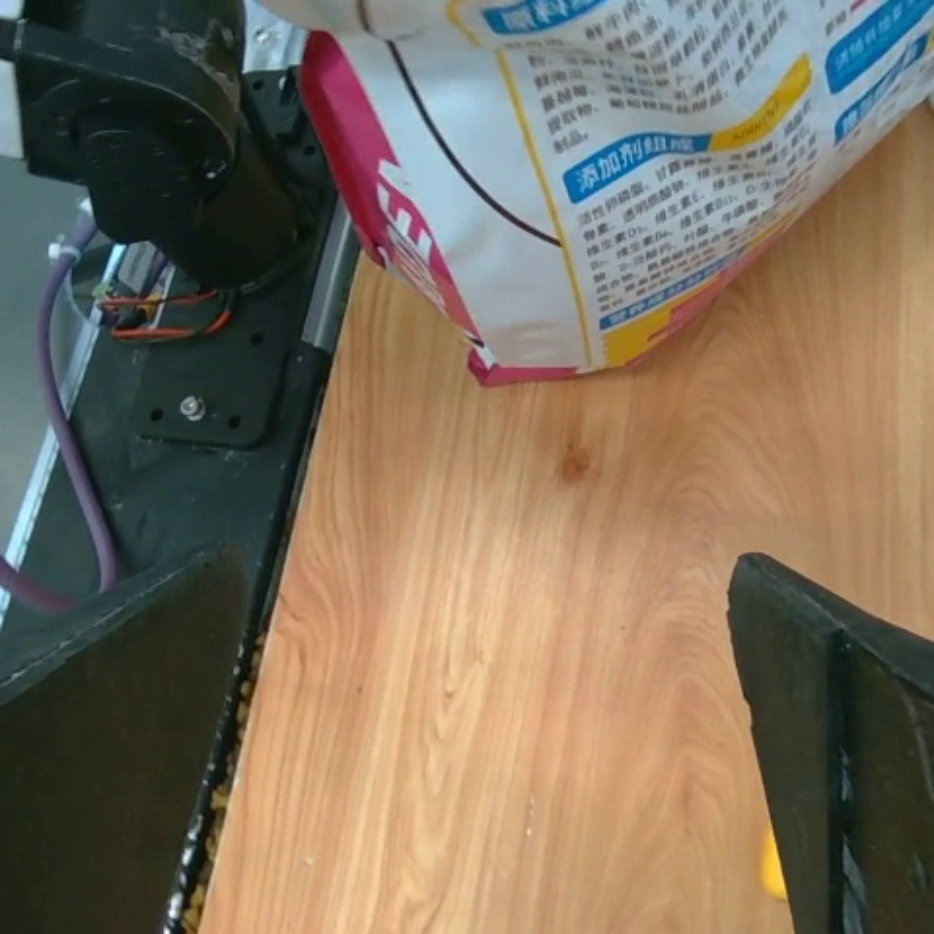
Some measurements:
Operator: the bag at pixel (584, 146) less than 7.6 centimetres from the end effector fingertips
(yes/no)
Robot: no
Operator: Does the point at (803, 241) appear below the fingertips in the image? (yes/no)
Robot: no
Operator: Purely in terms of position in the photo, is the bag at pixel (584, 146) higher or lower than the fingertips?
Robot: higher
